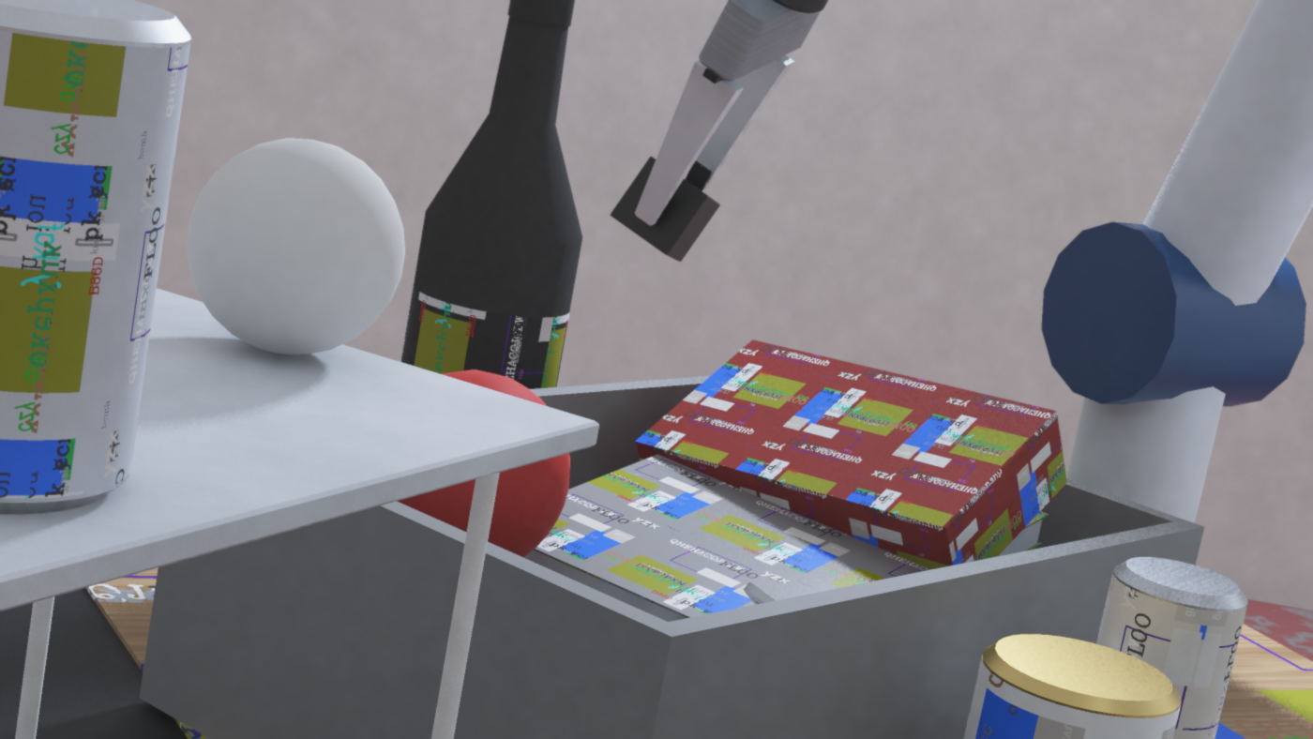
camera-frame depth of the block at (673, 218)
The block at (673, 218) is at a depth of 159.2 cm.
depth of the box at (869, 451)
The box at (869, 451) is at a depth of 104.9 cm.
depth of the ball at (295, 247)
The ball at (295, 247) is at a depth of 67.8 cm.
